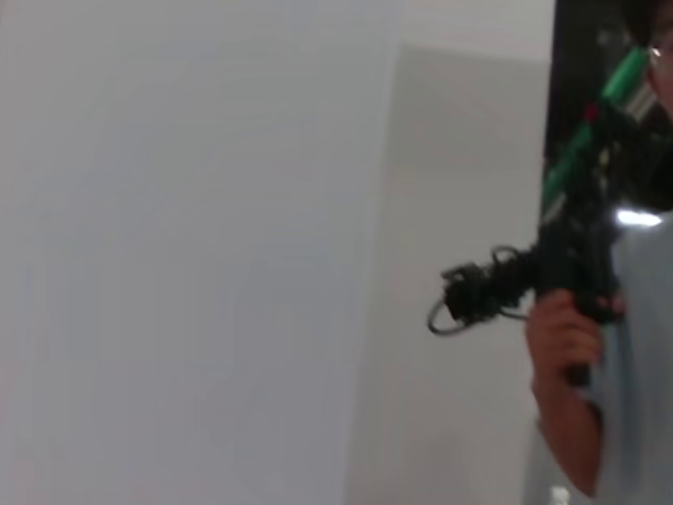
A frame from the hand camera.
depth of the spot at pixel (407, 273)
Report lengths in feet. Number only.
5.5
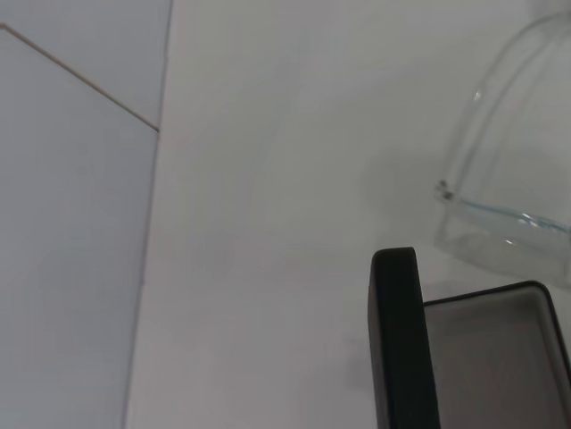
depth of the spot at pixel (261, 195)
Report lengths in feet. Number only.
1.4
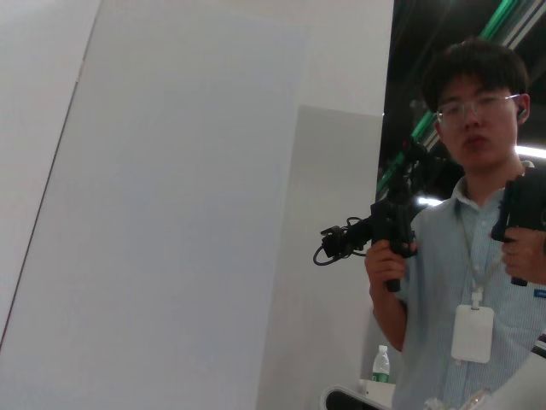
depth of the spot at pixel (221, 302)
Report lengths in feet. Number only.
2.6
